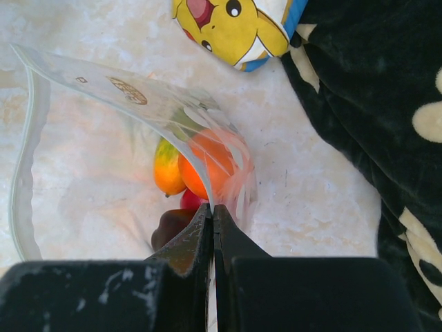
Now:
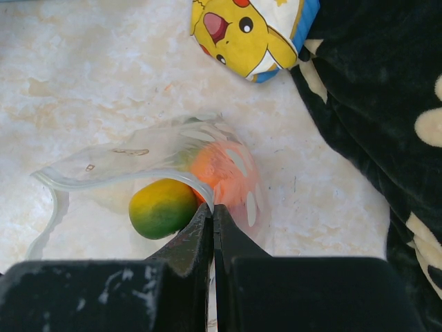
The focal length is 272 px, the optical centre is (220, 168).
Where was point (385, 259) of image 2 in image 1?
[376, 252]
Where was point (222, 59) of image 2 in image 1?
[207, 46]
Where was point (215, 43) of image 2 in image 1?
[200, 27]
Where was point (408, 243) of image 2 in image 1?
[399, 236]
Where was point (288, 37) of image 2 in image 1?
[279, 22]
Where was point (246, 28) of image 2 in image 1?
[234, 11]
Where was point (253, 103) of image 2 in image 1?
[241, 93]
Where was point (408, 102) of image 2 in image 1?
[406, 95]
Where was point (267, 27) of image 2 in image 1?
[257, 10]
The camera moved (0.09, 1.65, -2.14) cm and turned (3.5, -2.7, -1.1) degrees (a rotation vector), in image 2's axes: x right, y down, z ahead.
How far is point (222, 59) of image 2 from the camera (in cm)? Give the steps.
In image 1: (207, 46)
Lens distortion: small
With the camera's turn undone = (207, 46) rotated by (-3.5, 2.7, 1.1) degrees = (222, 65)
Parallax in y = 65 − 59 = 6 px, too small to triangulate
Depth ≈ 38.8 cm
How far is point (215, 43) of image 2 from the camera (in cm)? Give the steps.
In image 1: (200, 27)
Lens distortion: small
With the camera's turn undone = (200, 27) rotated by (-3.5, 2.7, 1.1) degrees = (216, 48)
Parallax in y = 48 − 43 = 5 px, too small to triangulate
Depth ≈ 37.8 cm
